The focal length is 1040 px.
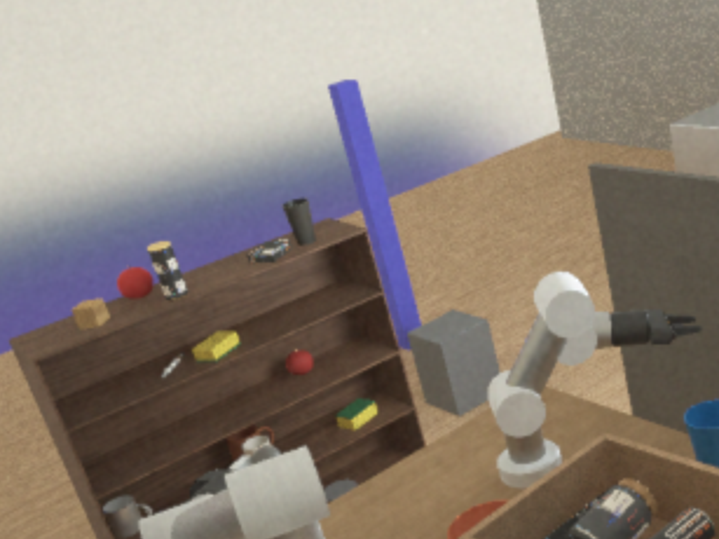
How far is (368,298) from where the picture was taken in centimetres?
286.5

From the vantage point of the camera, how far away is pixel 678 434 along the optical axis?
1.682 metres

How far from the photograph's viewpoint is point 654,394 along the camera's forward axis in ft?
6.894

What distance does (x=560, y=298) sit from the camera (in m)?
1.563

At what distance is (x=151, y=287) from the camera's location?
106.62 inches

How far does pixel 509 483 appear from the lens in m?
1.675

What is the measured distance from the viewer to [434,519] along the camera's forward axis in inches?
65.32
